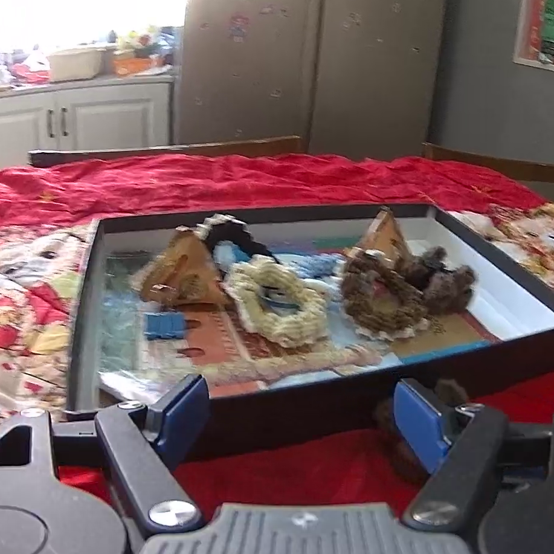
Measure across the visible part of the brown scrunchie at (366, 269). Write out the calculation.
Real span ≈ 5.8 cm
Opposite edges: (344, 269), (410, 326)
Span in pixels = √((410 − 344)² + (326 − 269)²) = 87 px
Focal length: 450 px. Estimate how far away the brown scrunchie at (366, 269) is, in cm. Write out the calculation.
Distance = focal length × real span ÷ span in pixels = 450 × 5.8 ÷ 87 = 30.0 cm
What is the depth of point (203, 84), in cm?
129.5
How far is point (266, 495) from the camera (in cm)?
18.9
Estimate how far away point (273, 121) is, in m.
1.419
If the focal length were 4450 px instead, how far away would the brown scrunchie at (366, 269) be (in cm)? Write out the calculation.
Distance = focal length × real span ÷ span in pixels = 4450 × 5.8 ÷ 87 = 296.7 cm
